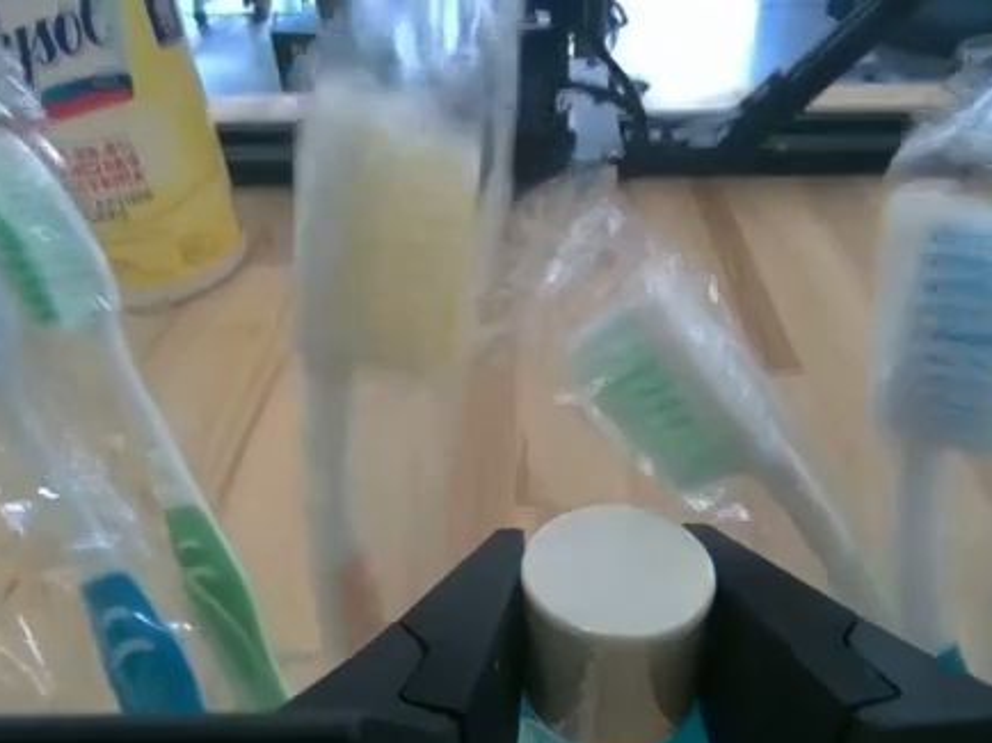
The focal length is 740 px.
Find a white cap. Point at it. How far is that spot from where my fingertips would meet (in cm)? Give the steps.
Where the fingertips would meet: pixel (608, 548), depth ≈ 11.0 cm
White cap: pixel (618, 581), depth ≈ 8.5 cm
Forward = object depth - fingertip depth = 8.5 - 11.0 = -2.5 cm
Right of the fingertips ≈ -0.1 cm
Down from the fingertips ≈ 0.0 cm
Distance = sqrt(forward^2 + right^2 + down^2) = sqrt((-2.5)^2 + (-0.1)^2 + 0.0^2) = 2.5 cm
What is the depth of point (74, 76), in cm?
31.9
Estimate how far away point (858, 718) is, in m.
0.06
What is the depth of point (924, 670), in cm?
6.4
